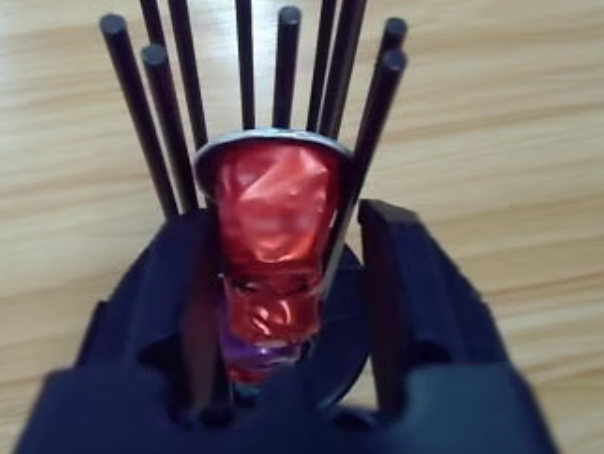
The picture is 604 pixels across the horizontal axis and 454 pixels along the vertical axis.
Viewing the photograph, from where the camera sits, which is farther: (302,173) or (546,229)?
(546,229)

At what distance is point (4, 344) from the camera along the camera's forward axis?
0.253 metres

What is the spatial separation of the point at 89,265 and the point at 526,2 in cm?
31.8

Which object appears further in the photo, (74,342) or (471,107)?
(471,107)

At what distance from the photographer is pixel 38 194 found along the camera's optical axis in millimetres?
287

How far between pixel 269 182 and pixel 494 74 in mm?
282

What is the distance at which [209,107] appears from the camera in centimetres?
31.7

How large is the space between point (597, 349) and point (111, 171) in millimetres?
261

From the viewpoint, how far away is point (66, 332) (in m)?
0.257

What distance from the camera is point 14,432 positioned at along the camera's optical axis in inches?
9.31

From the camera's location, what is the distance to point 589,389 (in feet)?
0.864

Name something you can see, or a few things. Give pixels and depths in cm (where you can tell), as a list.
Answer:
- red foil capsule (269, 224): 10.4 cm
- black rod rack (241, 4)

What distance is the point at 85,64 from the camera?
32.5cm

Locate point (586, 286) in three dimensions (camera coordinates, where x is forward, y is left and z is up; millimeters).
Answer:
(287, -144, -30)

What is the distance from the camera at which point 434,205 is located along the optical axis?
11.84 inches

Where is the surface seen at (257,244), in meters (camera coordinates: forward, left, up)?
(0.105, 0.008, -0.003)

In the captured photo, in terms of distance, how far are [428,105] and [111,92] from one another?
7.23 inches

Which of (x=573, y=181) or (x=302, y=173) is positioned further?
(x=573, y=181)
